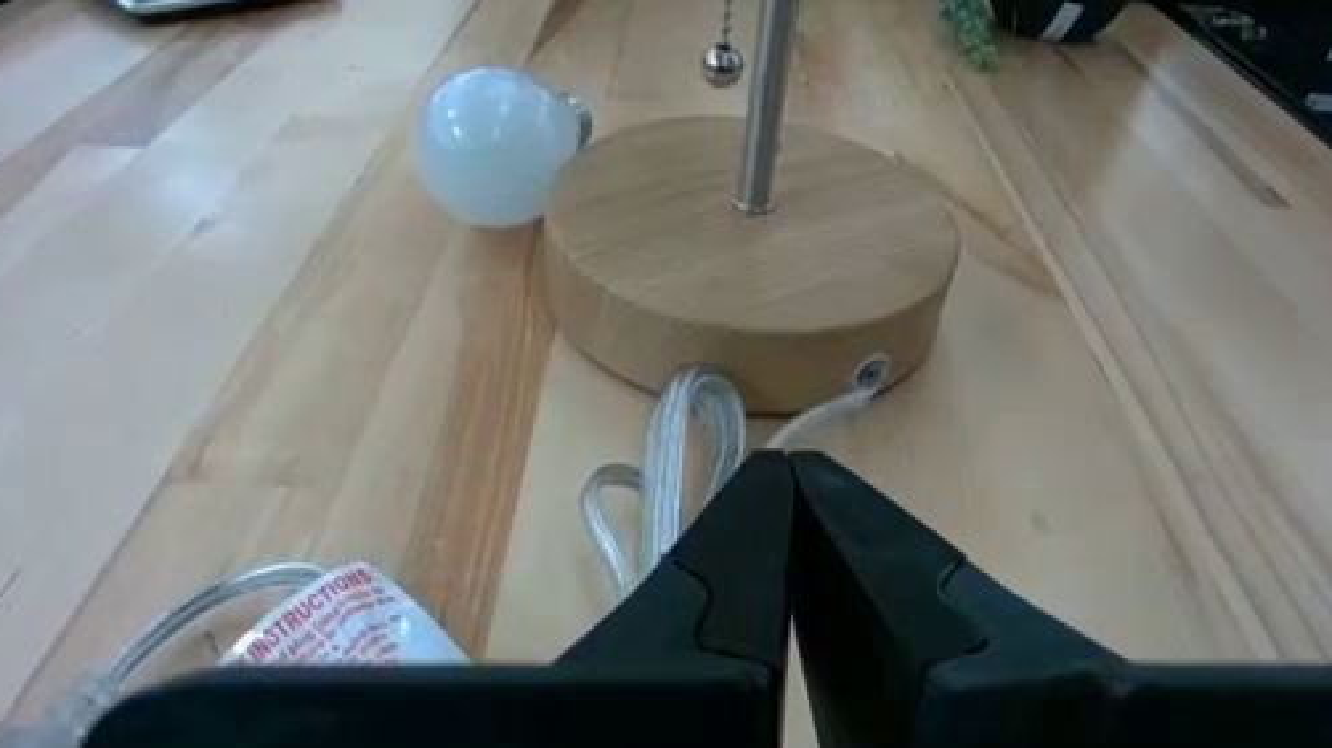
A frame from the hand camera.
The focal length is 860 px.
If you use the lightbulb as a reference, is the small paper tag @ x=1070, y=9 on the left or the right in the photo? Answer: right
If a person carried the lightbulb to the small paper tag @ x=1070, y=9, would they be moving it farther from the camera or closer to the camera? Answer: farther
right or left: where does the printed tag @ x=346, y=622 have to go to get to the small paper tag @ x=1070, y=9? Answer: right
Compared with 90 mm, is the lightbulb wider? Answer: no
